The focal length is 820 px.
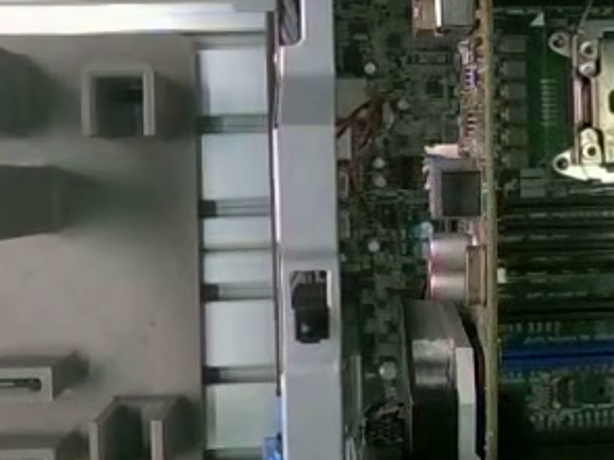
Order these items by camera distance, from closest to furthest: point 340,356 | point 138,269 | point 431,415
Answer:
point 431,415 → point 340,356 → point 138,269

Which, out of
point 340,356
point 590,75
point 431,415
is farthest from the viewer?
point 590,75

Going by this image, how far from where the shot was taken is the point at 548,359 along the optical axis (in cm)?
37.2

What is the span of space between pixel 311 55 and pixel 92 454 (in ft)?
0.696

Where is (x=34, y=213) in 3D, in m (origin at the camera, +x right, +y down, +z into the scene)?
(-0.116, -0.008, 0.370)

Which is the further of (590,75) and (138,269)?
(138,269)

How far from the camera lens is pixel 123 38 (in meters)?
0.392

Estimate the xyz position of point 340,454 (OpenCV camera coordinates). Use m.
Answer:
(0.010, 0.062, 0.229)

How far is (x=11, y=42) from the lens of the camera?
0.395 metres

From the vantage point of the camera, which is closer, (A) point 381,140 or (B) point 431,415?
(B) point 431,415

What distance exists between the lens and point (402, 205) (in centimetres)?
37.3

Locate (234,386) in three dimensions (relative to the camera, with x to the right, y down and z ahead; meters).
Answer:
(-0.034, 0.075, 0.403)

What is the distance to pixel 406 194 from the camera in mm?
372

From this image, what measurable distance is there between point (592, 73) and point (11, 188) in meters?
0.255

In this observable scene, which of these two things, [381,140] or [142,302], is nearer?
[381,140]

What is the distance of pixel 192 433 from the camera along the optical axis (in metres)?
0.398

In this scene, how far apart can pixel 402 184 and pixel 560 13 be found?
0.107 m

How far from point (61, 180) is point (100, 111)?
0.171 ft

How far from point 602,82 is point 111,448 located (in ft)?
0.897

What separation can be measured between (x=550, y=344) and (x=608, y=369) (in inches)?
1.22

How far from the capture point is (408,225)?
1.225 feet

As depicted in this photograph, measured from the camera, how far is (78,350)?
15.77 inches

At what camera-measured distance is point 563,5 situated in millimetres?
362
